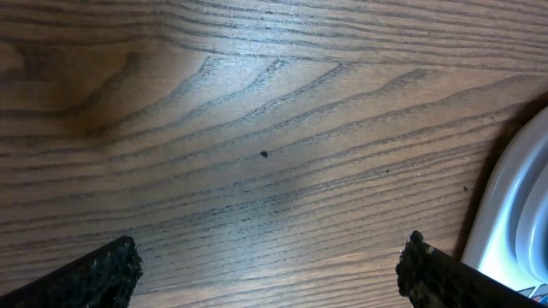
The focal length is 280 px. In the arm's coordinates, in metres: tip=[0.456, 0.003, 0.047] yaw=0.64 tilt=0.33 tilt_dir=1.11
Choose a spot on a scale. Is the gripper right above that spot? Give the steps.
Scale: at (507, 245)
Spot straight below the gripper: (242, 189)
Gap right in the picture ~ 0.183 m
Gap up in the picture ~ -0.057 m
Picture right, in the arm's axes = (cos(yaw), sin(yaw)) = (cos(0.64), sin(0.64)) = (0.802, 0.597)
Picture up, in the arm's axes = (-sin(yaw), cos(yaw)) = (-0.597, 0.802)
Move = gap right * picture right + gap up * picture up = 0.183 * (0.802, 0.597) + (-0.057) * (-0.597, 0.802) = (0.181, 0.064) m
Goal = tip + move = (0.456, 0.003) + (0.181, 0.064) = (0.637, 0.067) m
Distance to move = sqrt(0.181**2 + 0.064**2) = 0.192 m
Lined up (within 0.02 m)? 0.192 >= 0.02, so no
